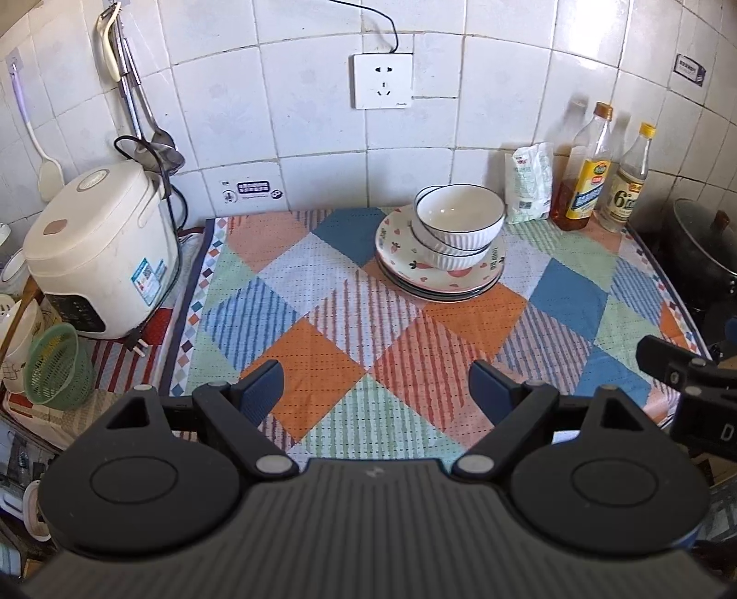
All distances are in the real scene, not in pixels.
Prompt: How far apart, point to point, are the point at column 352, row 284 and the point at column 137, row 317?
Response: 34.5 centimetres

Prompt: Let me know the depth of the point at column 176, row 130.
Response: 46.5 centimetres

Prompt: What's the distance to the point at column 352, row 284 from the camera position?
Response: 52.2 centimetres

